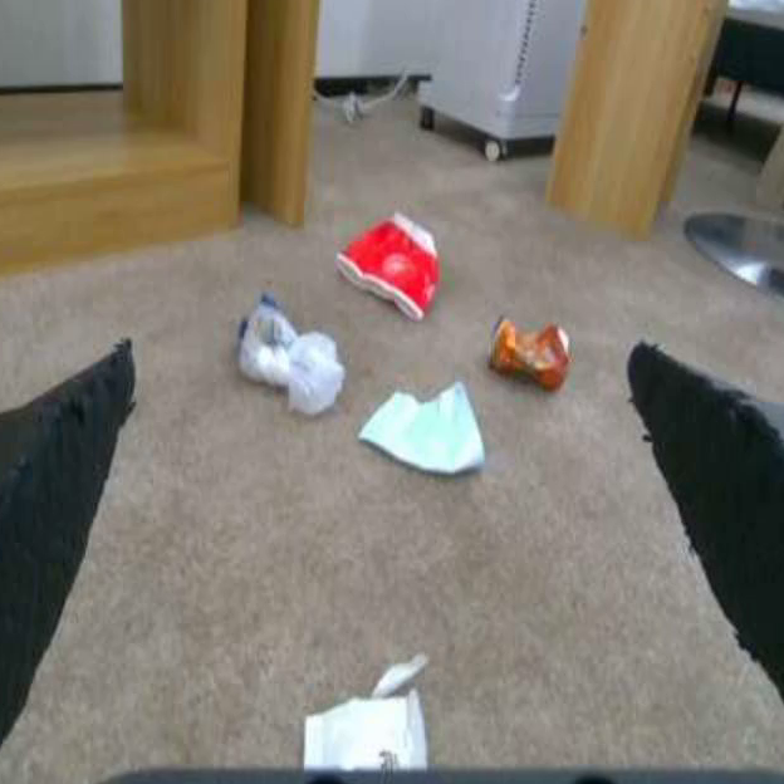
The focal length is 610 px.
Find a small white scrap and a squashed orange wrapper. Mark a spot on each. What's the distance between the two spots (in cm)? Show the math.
Small white scrap: at (367, 725), depth ≈ 39.9 cm
Squashed orange wrapper: at (530, 352), depth ≈ 75.0 cm
Offset across the image ≈ 29.0 cm
Depth offset = 75.0 − 39.9 = 35.1 cm
Total distance = √(offset across the image² + depth offset²) = √(29.0² + 35.1²) = 45.5 cm
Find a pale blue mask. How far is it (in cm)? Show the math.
Location: (425, 429)
Edge pixels: (365, 442), (478, 425)
Apparent size = √((478 − 365)² + (442 − 425)²) = 114 px
Physical size ≈ 11.7 cm
Depth = focal length × physical size ÷ apparent size = 610 × 11.7 ÷ 114 = 62.6 cm
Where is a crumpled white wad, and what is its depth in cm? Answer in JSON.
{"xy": [292, 361], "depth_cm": 65.8}
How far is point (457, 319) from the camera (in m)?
0.881
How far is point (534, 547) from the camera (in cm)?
55.7
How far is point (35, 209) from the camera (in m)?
0.782
